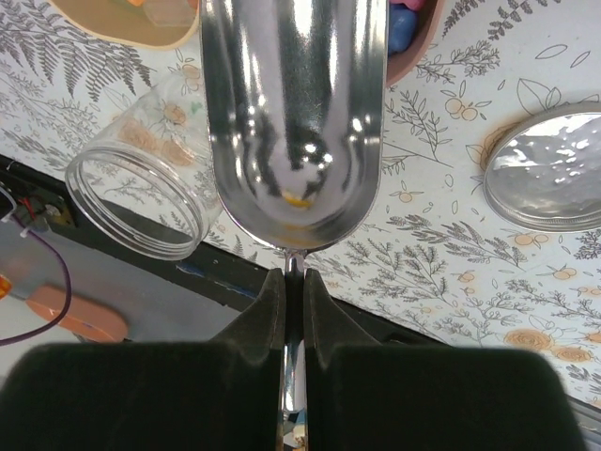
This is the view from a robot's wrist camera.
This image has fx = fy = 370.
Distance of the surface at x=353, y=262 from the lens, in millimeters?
About 346 millimeters.
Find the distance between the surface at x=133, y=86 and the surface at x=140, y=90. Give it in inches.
Roughly 0.2 inches.
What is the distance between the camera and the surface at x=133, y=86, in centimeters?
Somewhere near 27.3 centimeters.
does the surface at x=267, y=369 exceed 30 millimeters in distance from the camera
Yes.
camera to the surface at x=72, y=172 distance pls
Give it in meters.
It's about 0.210 meters away.
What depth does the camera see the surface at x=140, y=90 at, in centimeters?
27.4 centimeters, roughly.
